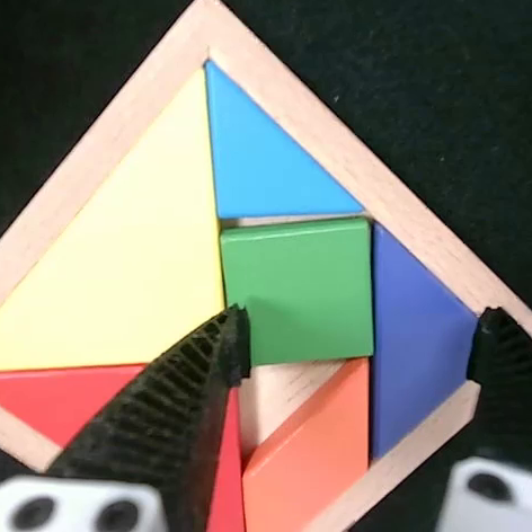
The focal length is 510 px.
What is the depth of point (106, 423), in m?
0.089
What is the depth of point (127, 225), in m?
0.124
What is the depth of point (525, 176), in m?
0.132
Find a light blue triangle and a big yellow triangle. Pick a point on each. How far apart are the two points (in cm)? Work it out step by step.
Light blue triangle: at (260, 161), depth ≈ 12.3 cm
Big yellow triangle: at (121, 262), depth ≈ 12.7 cm
Offset across the image ≈ 4.2 cm
Depth offset = 12.7 − 12.3 = 0.4 cm
Straight-line distance = √(offset across the image² + depth offset²) = √(4.2² + 0.4²) = 4.2 cm
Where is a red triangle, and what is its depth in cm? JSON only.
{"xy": [41, 396], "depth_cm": 13.1}
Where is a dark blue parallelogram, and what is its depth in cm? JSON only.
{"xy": [414, 340], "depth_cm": 13.8}
